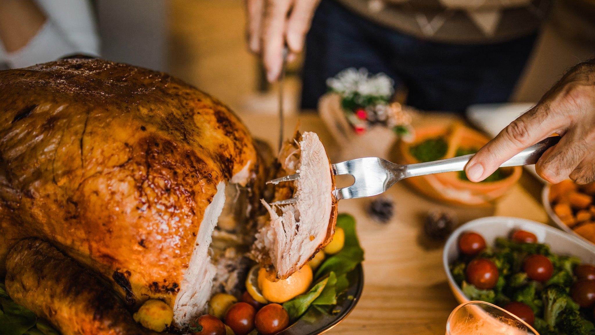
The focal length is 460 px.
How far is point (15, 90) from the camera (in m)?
0.373
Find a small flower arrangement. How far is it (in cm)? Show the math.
Location: (369, 101)
Edge pixels: (336, 75), (412, 134)
Size in pixels = √((412 − 336)² + (134 − 75)²) = 96 px
True size ≈ 13.5 cm
Depth = focal length × true size / size in pixels = 460 × 13.5 / 96 = 64.7 cm
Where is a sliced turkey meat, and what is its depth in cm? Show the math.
Location: (300, 216)
Edge pixels: (281, 278), (316, 135)
Size in pixels = √((316 − 281)² + (278 − 135)²) = 147 px
True size ≈ 12.3 cm
Depth = focal length × true size / size in pixels = 460 × 12.3 / 147 = 38.5 cm
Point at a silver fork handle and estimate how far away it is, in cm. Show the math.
Location: (463, 160)
Edge pixels: (405, 173), (559, 140)
Size in pixels = √((559 − 405)² + (173 − 140)²) = 157 px
True size ≈ 13.1 cm
Depth = focal length × true size / size in pixels = 460 × 13.1 / 157 = 38.4 cm
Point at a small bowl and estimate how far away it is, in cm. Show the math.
Location: (451, 180)
Edge pixels: (399, 146), (504, 193)
Size in pixels = √((504 − 399)² + (193 − 146)²) = 115 px
True size ≈ 14.8 cm
Depth = focal length × true size / size in pixels = 460 × 14.8 / 115 = 59.2 cm
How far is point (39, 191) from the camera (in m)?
0.354
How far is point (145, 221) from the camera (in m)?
0.349
